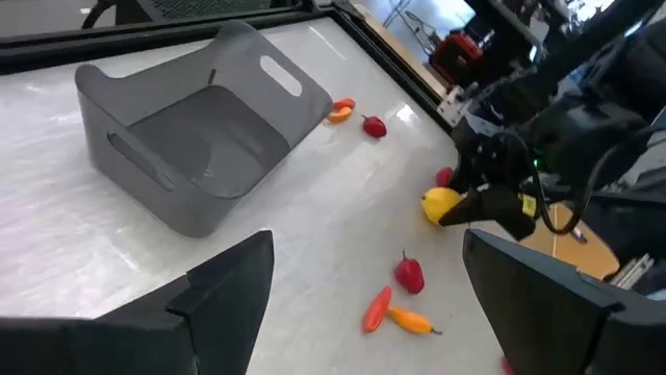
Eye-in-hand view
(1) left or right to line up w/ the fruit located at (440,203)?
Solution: Right.
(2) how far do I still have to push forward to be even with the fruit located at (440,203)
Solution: Around 32.3 centimeters forward.
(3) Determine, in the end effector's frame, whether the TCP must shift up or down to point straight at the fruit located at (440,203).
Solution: Go down.
